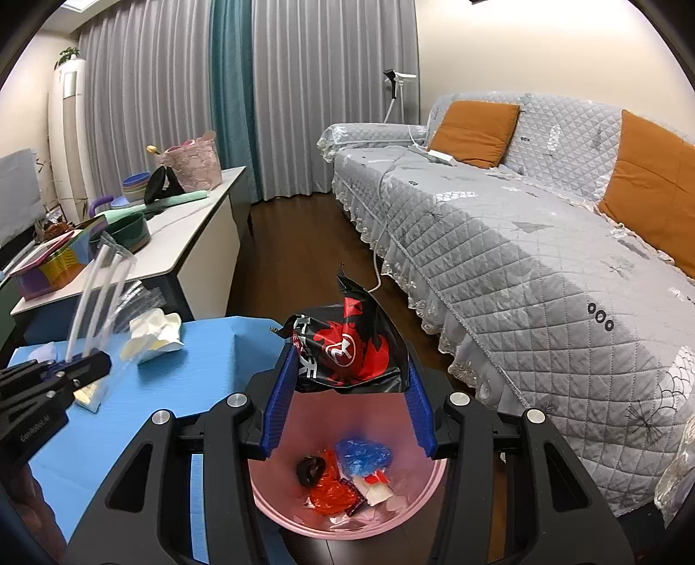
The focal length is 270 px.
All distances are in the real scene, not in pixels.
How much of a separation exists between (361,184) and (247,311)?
67.6 cm

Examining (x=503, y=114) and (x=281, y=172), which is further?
(x=281, y=172)

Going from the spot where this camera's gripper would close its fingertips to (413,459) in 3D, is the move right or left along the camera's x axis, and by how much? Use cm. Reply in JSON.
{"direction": "right", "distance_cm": 9.8}

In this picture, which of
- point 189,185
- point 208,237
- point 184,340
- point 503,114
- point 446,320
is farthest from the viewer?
point 503,114

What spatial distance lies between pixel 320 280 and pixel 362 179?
453mm

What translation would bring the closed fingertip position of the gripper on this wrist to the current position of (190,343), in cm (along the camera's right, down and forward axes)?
(-23.5, 5.0, 21.4)

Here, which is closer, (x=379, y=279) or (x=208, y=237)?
(x=208, y=237)

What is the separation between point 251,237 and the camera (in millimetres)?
1461

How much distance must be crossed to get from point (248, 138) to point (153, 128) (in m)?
0.85

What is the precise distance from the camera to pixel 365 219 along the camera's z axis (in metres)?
1.08

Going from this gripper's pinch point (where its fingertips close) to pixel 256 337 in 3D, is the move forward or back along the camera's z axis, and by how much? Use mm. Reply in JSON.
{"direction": "forward", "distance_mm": 289}

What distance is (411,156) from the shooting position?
1.12 m

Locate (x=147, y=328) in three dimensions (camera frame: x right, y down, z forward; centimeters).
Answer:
(-31.7, 6.8, 33.4)

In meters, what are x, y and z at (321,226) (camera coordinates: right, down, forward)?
(-0.150, -0.347, 1.539)

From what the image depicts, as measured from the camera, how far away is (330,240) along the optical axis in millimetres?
1369

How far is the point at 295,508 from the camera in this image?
1.046 ft

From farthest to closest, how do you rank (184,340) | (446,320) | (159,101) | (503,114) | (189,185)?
1. (159,101)
2. (503,114)
3. (189,185)
4. (446,320)
5. (184,340)

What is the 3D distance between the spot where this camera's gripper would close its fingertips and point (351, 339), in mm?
24

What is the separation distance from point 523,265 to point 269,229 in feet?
4.76

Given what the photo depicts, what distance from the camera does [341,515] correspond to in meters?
0.35

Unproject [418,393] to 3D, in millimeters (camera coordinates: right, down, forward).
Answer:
(24, 37, 84)

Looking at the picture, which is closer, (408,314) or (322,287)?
(408,314)

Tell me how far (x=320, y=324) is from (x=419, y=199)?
1.952 feet

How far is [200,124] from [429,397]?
2282 millimetres

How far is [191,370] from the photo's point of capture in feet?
0.99

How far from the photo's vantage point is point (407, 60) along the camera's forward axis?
63.93 inches

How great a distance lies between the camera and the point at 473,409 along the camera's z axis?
0.07m
